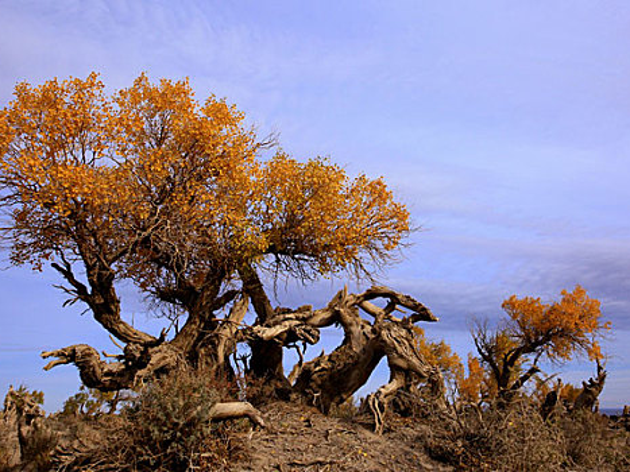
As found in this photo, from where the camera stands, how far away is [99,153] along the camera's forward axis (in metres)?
19.0

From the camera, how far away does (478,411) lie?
45.5ft

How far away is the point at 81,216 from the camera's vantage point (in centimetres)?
1821

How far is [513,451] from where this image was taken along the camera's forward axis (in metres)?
13.2

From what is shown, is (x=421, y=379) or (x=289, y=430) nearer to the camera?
(x=289, y=430)

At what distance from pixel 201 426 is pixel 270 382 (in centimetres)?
858

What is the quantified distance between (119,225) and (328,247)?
6420 mm

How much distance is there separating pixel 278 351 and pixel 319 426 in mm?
6450

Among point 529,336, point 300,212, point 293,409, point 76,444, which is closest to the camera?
point 76,444

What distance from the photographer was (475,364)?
42.4 metres

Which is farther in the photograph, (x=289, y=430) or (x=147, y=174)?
(x=147, y=174)

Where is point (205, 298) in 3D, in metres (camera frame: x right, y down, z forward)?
(-3.56, 2.05, 21.04)

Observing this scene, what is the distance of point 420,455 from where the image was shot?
1340 cm

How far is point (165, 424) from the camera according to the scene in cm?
1163

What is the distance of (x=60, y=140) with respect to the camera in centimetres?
1867

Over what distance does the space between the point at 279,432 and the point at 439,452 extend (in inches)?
137

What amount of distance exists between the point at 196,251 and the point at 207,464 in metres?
8.97

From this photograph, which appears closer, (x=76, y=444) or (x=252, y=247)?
(x=76, y=444)

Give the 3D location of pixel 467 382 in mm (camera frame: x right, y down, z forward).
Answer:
(9837, 9446, 40994)

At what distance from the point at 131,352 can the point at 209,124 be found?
23.6ft

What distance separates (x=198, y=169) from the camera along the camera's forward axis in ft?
65.6

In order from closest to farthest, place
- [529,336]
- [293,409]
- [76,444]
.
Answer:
[76,444] → [293,409] → [529,336]

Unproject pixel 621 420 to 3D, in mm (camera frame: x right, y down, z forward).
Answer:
(12238, 7362, 25182)
